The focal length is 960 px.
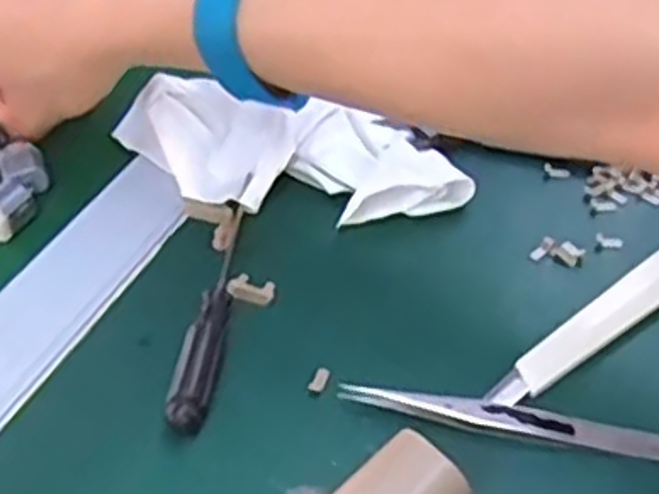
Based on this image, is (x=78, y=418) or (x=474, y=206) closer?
(x=78, y=418)

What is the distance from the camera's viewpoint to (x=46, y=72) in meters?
0.420

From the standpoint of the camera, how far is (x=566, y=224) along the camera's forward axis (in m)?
0.421

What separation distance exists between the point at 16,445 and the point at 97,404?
0.030m

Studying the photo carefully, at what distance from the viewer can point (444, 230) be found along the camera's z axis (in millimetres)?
424

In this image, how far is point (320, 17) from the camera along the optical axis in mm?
335

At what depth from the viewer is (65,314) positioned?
0.399 m

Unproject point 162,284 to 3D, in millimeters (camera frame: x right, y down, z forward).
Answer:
(-67, 15, 406)

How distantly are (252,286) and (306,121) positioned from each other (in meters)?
0.086

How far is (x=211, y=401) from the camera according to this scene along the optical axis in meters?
0.366

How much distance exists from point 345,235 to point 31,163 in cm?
14.8

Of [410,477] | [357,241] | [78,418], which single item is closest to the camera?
[410,477]

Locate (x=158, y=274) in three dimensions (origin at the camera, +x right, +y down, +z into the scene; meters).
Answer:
(-0.069, 0.011, 0.410)

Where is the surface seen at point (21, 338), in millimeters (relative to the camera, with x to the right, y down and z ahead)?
(-117, 35, 391)

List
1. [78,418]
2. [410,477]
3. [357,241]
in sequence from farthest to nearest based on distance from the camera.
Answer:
[357,241]
[78,418]
[410,477]

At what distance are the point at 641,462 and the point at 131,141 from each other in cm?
27.7

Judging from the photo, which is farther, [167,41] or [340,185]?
[340,185]

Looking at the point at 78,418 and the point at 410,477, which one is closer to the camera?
the point at 410,477

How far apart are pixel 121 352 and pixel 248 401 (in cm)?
5.6

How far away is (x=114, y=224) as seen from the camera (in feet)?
1.436

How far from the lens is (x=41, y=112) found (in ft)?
1.468

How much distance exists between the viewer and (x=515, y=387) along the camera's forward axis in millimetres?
356

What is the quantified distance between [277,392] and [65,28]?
0.560 ft
